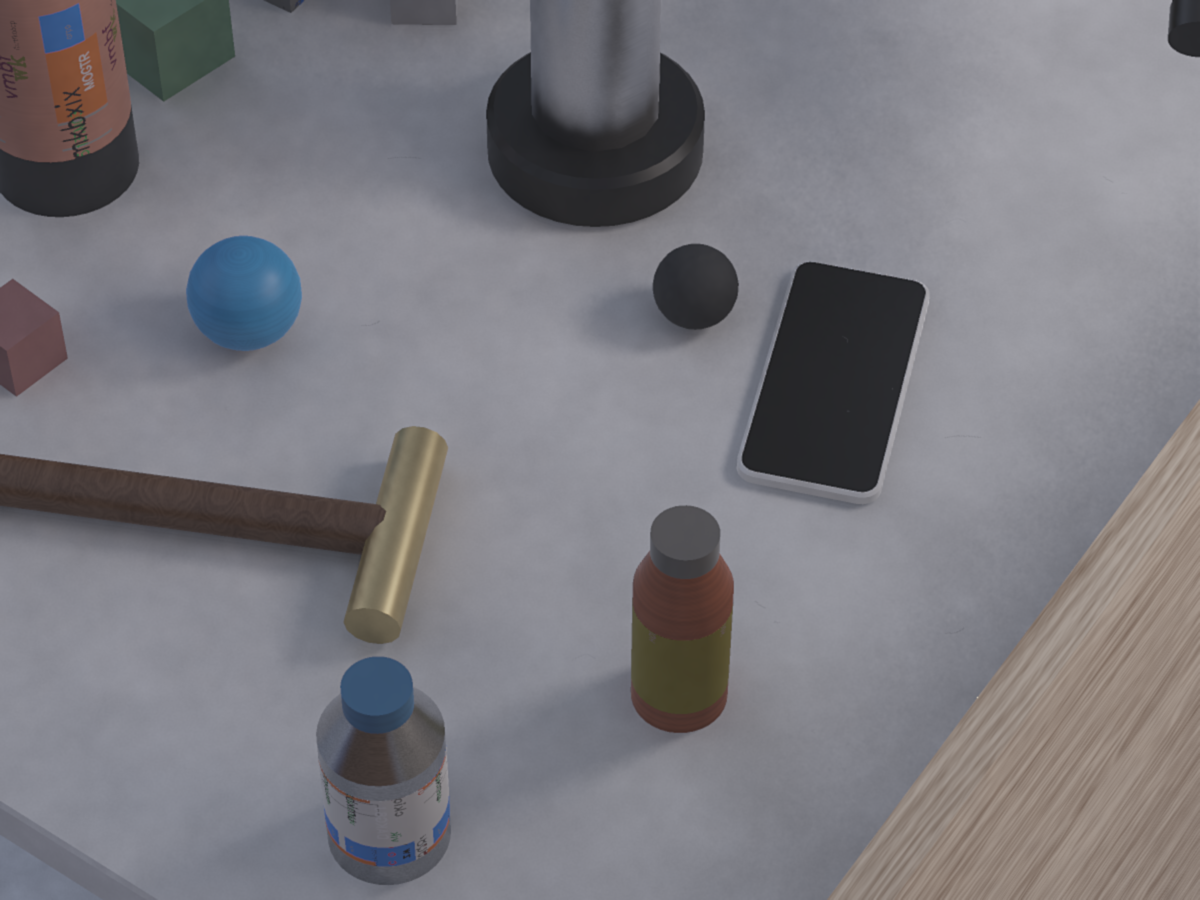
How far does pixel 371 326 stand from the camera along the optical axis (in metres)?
1.571

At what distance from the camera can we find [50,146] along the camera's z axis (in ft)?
5.184

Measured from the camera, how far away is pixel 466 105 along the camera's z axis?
1674mm

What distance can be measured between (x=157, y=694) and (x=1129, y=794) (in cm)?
45.1

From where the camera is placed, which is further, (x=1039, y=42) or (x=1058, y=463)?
(x=1039, y=42)

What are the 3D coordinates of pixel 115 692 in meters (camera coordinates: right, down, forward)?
(-0.220, 0.110, 1.427)

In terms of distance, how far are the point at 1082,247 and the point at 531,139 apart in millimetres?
287

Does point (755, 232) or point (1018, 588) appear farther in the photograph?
point (755, 232)

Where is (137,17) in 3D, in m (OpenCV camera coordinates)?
(-0.242, -0.226, 1.643)

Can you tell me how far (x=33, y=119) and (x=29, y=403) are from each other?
0.145 m

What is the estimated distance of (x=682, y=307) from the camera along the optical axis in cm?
154.4

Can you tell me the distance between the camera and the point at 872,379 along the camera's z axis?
153.9 centimetres

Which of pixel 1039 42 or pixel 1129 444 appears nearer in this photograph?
pixel 1129 444

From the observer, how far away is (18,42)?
1.526 m

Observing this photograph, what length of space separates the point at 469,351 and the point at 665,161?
144 mm

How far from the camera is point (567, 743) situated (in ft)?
4.625

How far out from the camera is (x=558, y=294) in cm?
158.6
